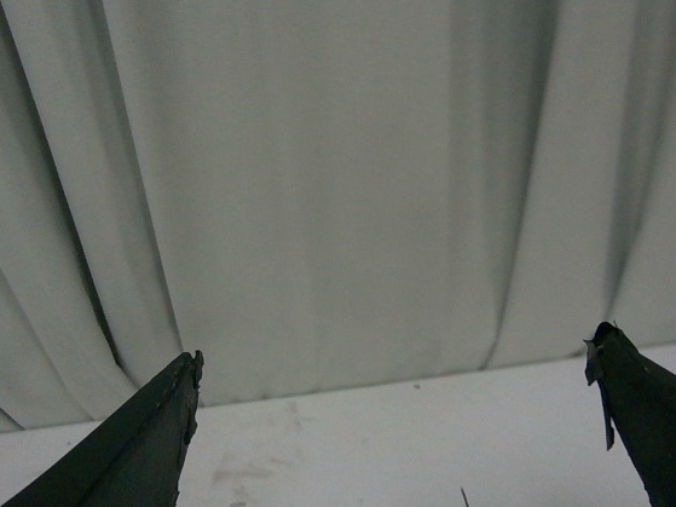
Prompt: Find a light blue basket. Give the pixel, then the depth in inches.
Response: Not found

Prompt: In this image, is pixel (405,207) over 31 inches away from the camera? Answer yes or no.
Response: No

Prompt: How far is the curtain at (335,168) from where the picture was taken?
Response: 15.8 inches

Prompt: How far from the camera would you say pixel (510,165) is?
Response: 16.6 inches

